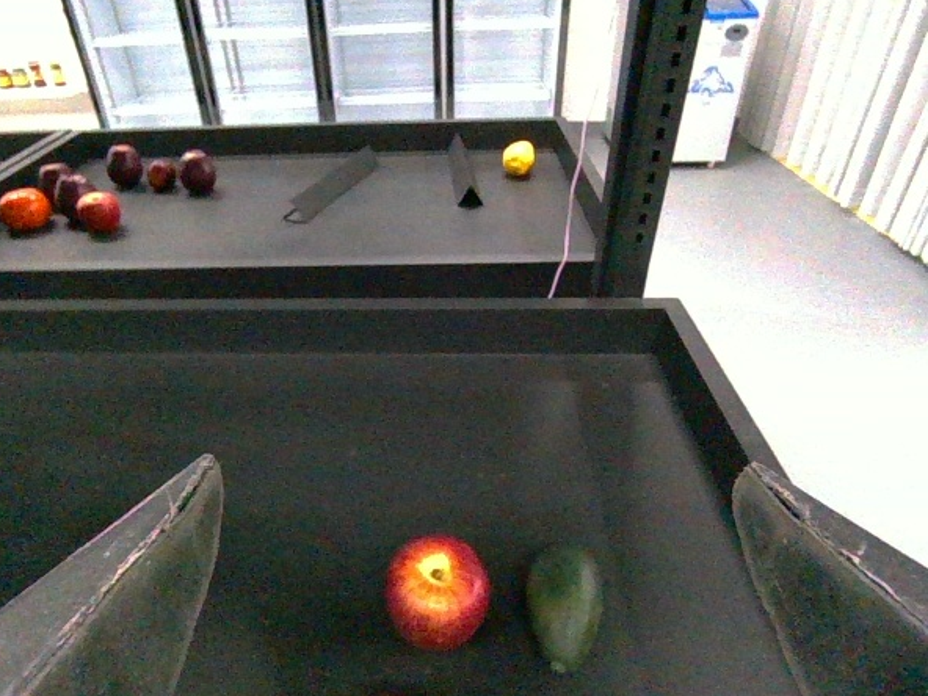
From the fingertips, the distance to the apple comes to 39.0 centimeters.
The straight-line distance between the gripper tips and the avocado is 41.8 centimeters.
